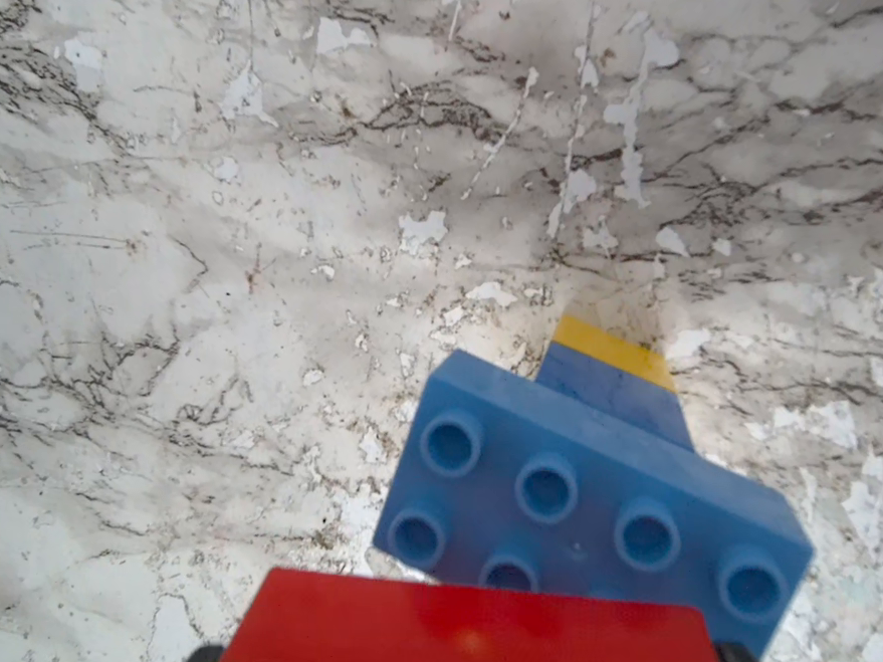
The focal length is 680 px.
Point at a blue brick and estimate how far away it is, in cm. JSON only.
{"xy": [541, 495], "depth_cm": 10.6}
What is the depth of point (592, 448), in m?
0.105
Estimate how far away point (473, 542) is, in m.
0.108
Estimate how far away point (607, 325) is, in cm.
19.8
